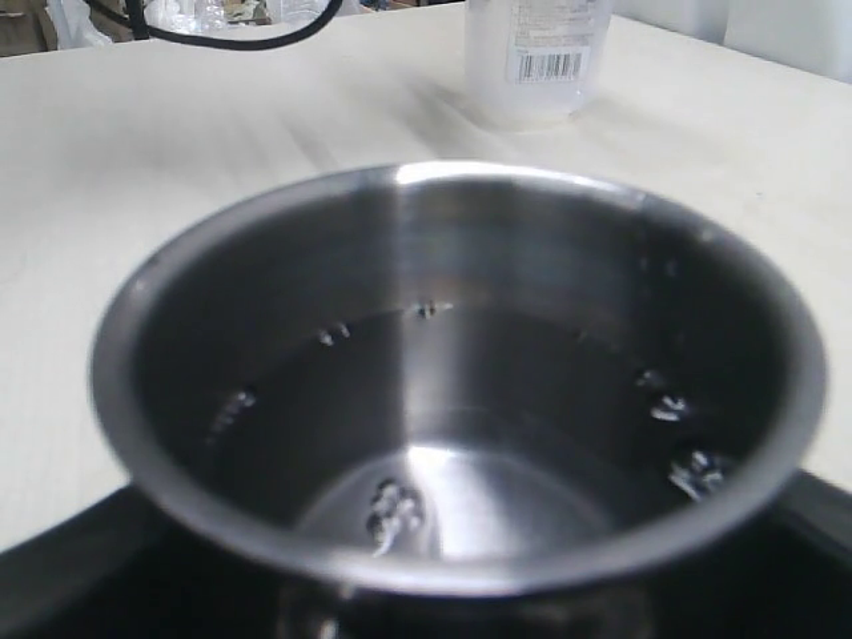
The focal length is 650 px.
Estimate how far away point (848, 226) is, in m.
0.249
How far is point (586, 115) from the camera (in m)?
0.354
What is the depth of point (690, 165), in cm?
29.8
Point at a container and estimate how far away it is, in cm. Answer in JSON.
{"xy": [533, 55], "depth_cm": 30.8}
